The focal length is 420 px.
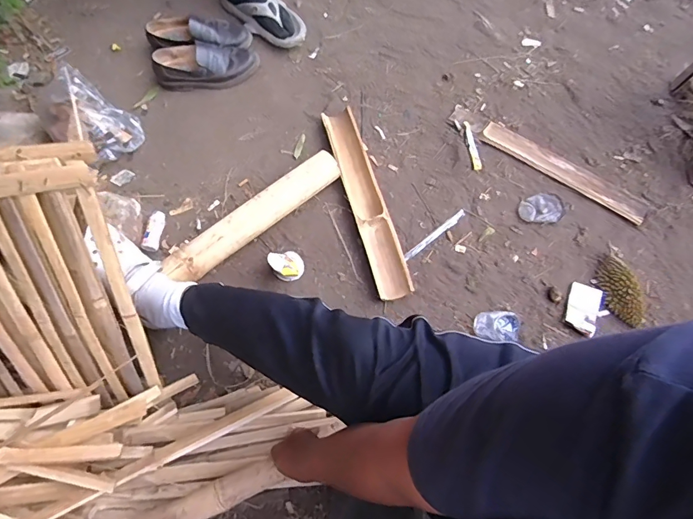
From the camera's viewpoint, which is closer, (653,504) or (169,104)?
(653,504)

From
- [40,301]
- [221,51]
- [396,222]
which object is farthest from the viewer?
[221,51]

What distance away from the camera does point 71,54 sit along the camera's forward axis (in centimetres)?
117.1

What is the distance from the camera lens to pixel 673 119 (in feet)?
3.652

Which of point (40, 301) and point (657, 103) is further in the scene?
point (657, 103)

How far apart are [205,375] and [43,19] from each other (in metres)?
1.135

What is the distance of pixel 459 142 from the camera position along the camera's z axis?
3.529ft

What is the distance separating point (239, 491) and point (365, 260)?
1.679 ft

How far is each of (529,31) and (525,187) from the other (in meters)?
0.539

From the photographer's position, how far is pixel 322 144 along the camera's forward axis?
42.28 inches

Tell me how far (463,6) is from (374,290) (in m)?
0.944

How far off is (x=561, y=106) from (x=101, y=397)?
50.66 inches

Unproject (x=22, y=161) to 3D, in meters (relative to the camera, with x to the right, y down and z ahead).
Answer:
(-0.438, -0.132, 0.564)

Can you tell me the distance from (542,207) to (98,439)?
1.026m

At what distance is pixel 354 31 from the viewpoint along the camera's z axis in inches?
48.27

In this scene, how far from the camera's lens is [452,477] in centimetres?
32.0

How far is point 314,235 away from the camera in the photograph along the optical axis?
98.9 cm

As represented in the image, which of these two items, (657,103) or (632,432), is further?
(657,103)

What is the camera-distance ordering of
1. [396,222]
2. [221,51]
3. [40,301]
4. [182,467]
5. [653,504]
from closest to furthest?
[653,504] < [40,301] < [182,467] < [396,222] < [221,51]

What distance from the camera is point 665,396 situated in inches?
7.19

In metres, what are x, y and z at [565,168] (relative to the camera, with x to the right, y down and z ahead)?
(0.546, -0.227, 1.046)

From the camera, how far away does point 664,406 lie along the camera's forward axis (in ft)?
0.597

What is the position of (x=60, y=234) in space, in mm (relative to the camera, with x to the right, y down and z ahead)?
(-421, -37, 617)
